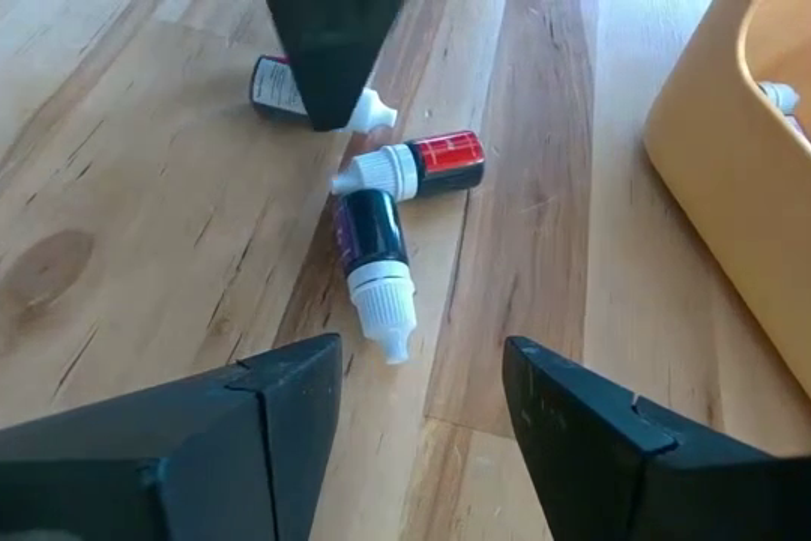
1. Do you know how wide the white cap seen at (379, 280) is?
(A) 1.5 centimetres (B) 3.1 centimetres
(A)
2. How wide must the gripper open to fit around the red-labelled bottle seen at (422, 167) (cm)?
1.7 centimetres
3. Determine whether the red-labelled bottle seen at (422, 167) or the white cap seen at (379, 280) is closer to the camera.
(A) the white cap (B) the red-labelled bottle
(A)
4. Which is larger when measured along its greatest length, the white cap seen at (379, 280) or the red-labelled bottle seen at (422, 167)?
(A) the white cap (B) the red-labelled bottle
(B)
